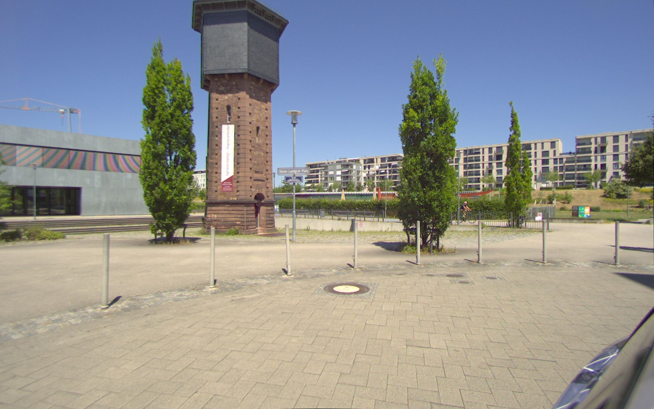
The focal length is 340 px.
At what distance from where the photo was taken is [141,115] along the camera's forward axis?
11780 millimetres

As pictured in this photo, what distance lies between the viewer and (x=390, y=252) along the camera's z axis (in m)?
9.35

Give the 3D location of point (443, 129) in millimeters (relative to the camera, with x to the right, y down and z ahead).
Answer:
(3341, -1904, 9351)

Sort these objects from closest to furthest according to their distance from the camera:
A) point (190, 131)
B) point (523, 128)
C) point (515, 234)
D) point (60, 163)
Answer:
point (190, 131)
point (515, 234)
point (523, 128)
point (60, 163)

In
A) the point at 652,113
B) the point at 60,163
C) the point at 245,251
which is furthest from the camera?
the point at 60,163

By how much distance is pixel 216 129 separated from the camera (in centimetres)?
2676

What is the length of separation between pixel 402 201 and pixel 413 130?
2054 mm

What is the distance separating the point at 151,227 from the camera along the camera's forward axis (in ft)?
38.2

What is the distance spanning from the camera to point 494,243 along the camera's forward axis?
468 inches

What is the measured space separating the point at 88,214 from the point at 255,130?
22.0m

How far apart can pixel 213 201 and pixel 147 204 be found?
1537 centimetres

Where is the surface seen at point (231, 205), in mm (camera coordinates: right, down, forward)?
(-7105, 327, 26308)

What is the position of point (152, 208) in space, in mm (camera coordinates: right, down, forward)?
(-5782, 246, 11475)

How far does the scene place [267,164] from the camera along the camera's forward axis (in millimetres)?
28238

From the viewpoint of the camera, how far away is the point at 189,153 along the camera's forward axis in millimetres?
12042

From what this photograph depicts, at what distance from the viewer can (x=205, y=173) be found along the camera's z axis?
2953 cm

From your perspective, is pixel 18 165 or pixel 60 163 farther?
pixel 60 163

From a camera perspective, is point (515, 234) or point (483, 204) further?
point (483, 204)

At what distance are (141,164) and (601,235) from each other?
19546mm

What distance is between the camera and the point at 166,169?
37.1 feet

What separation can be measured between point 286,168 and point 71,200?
1711 inches

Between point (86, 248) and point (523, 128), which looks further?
point (523, 128)

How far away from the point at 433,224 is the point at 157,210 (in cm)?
901
